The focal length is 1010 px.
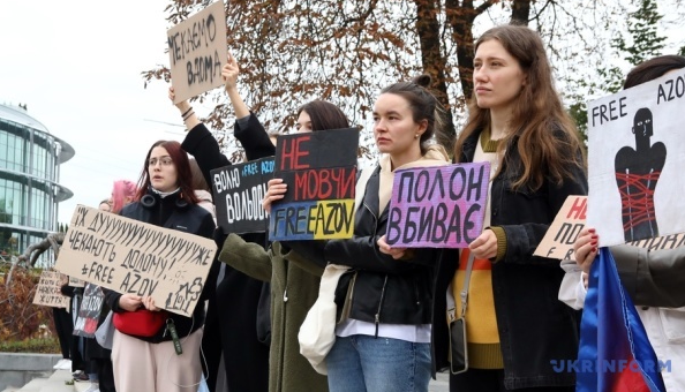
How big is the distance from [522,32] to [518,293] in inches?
39.5

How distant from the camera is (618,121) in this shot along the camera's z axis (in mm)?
3003

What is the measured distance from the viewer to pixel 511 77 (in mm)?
3705

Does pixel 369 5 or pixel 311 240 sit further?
pixel 369 5

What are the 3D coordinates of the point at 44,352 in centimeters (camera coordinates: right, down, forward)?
(-503, 264, 1712)

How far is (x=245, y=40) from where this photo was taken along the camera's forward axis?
1507cm

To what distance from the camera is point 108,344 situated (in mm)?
6438

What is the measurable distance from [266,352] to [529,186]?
235 centimetres

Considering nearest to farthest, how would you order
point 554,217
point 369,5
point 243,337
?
1. point 554,217
2. point 243,337
3. point 369,5

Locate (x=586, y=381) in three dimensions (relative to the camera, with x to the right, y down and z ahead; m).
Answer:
(0.73, 0.55, 3.02)

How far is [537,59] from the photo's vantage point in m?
3.74

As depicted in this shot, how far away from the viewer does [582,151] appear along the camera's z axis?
3.57m

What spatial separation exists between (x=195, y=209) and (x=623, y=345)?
11.8ft

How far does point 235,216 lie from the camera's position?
5.45 m

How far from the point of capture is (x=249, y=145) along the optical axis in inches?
215

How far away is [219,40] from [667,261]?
10.8 ft

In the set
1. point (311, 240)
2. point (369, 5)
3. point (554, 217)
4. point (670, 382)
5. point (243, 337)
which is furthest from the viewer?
point (369, 5)

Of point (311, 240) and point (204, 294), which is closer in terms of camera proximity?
point (311, 240)

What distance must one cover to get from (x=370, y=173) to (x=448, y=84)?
10181 millimetres

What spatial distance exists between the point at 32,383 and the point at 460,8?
25.4 feet

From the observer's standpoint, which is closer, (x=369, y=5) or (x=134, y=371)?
(x=134, y=371)

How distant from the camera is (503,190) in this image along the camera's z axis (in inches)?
139

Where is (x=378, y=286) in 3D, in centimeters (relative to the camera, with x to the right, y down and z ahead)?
(14, 36, 402)
